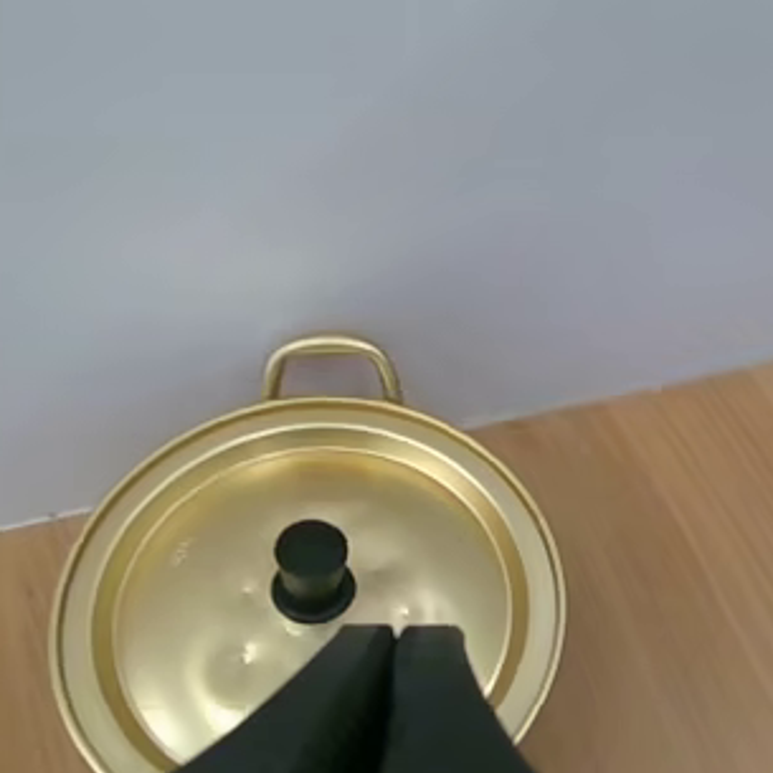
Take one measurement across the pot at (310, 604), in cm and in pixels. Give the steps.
Physical size ≈ 16.8 cm
Edges: (59, 588), (543, 518)
Size in the image = √((543 − 59)² + (588 − 518)²) = 489 px
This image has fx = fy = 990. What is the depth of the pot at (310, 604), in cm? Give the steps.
Depth = focal length × physical size ÷ size in the image = 990 × 16.8 ÷ 489 = 34.0 cm
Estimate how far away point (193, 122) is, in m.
0.306
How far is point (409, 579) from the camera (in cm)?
34.2
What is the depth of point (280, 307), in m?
0.380
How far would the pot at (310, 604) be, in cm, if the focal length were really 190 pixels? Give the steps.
Depth = focal length × physical size ÷ size in the image = 190 × 16.8 ÷ 489 = 6.5 cm
